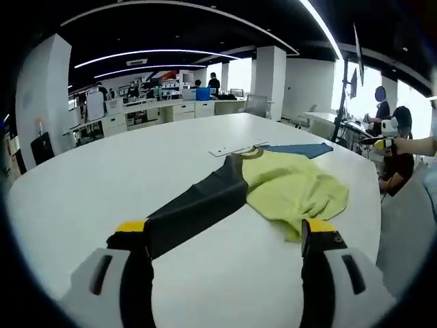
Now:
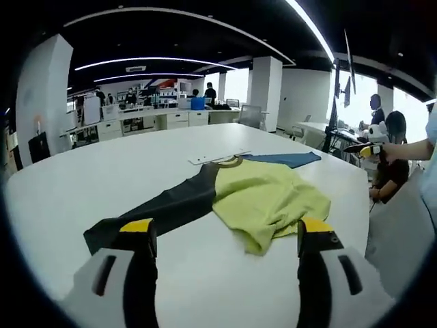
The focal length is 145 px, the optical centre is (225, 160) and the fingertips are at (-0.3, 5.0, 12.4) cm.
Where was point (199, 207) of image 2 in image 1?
[233, 200]
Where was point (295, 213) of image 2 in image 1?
[322, 202]
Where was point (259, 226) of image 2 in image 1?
[293, 215]
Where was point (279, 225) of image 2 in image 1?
[311, 214]
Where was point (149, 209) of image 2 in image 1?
[180, 207]
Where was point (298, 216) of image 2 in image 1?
[324, 205]
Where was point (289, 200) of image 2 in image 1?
[314, 190]
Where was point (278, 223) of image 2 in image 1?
[310, 211]
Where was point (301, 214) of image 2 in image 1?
[326, 202]
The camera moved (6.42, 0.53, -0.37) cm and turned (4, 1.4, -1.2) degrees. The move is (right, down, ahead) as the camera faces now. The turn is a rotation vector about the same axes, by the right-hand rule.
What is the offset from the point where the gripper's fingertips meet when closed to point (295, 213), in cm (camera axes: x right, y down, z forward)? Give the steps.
In image 1: (322, 202)
Lens distortion: too large to triangulate
Estimated depth ≈ 27.7 cm
Right of the camera ≈ 15.7 cm
Down from the camera ≈ 11.7 cm
From the fingertips = (right, down, depth) - fingertips = (15.7, 11.7, 27.7) - (-0.3, 5.0, 12.4) = (16.0, 6.7, 15.3) cm
Between the fingers? no
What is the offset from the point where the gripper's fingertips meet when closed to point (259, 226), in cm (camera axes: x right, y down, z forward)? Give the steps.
In image 1: (293, 215)
Lens distortion: too large to triangulate
Estimated depth ≈ 23.7 cm
Right of the camera ≈ 6.2 cm
Down from the camera ≈ 11.9 cm
From the fingertips = (right, down, depth) - fingertips = (6.2, 11.9, 23.7) - (-0.3, 5.0, 12.4) = (6.5, 6.9, 11.3) cm
Between the fingers? no
